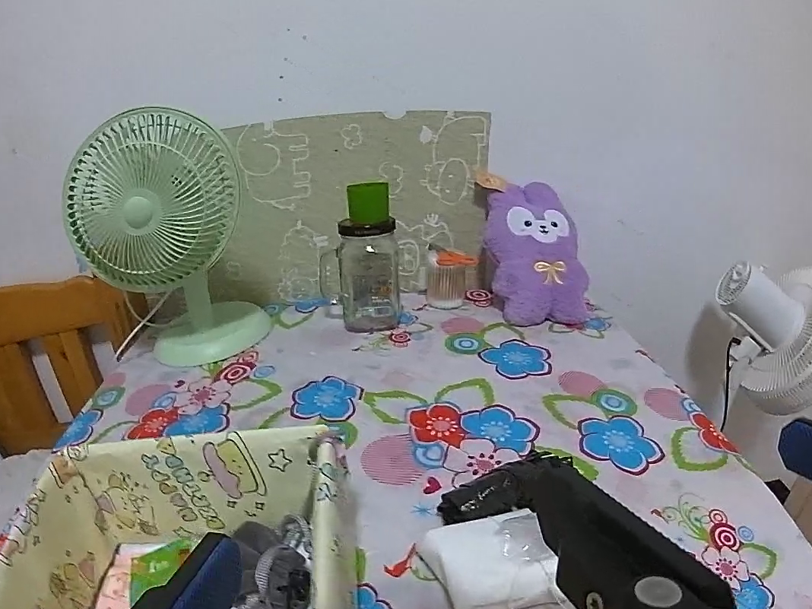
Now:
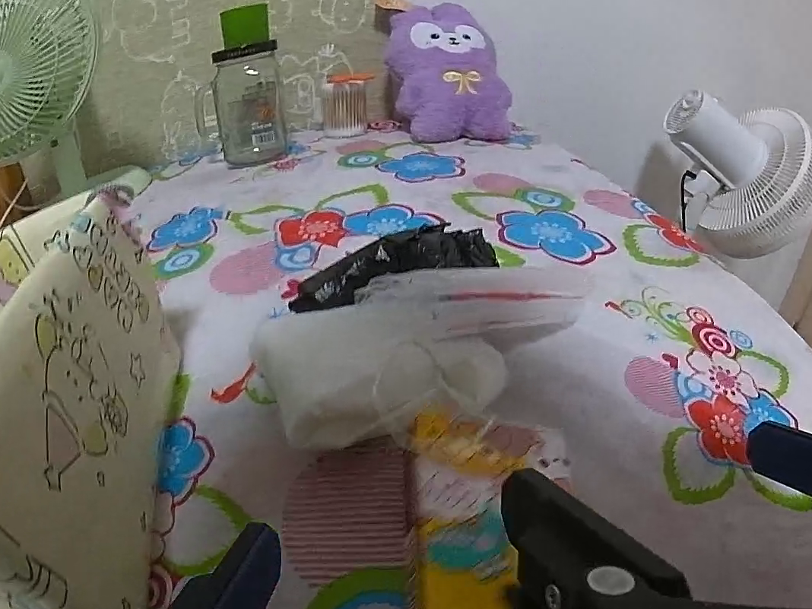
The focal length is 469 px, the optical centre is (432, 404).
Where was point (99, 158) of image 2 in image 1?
[218, 285]
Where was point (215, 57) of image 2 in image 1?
[342, 229]
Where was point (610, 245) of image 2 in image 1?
[661, 453]
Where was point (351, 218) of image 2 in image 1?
[467, 417]
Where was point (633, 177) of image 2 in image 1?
[687, 336]
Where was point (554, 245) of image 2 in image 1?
[619, 456]
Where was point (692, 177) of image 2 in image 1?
[737, 343]
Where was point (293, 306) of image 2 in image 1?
[441, 511]
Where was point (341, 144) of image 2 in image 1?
[445, 319]
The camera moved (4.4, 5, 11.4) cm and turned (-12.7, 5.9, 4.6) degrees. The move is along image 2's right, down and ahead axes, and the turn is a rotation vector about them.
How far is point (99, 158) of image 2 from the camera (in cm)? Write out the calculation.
Same point in image 1: (218, 285)
Lens distortion: too large to triangulate
Depth by eye ≈ 46.8 cm
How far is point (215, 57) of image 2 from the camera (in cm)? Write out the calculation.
Same point in image 1: (342, 229)
Lens distortion: too large to triangulate
Depth by eye ≈ 35.1 cm
